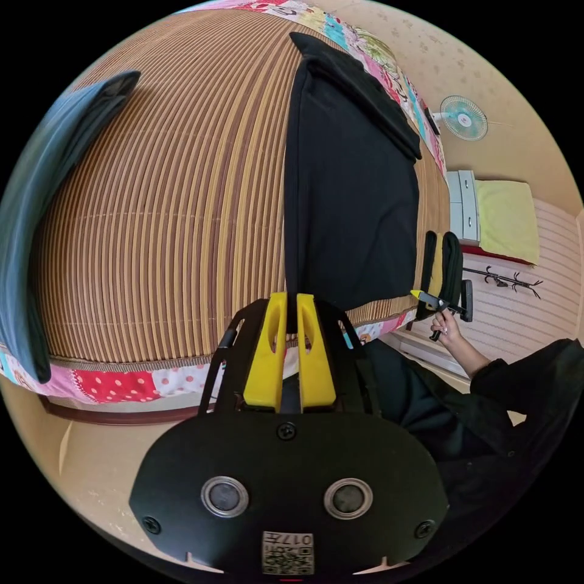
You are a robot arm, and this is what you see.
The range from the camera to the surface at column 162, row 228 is 11.6 cm.
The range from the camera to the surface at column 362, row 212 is 24.0 cm.
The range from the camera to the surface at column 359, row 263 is 25.8 cm.
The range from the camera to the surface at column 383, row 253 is 28.6 cm.
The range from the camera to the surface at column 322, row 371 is 7.2 cm.
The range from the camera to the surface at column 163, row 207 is 11.0 cm.
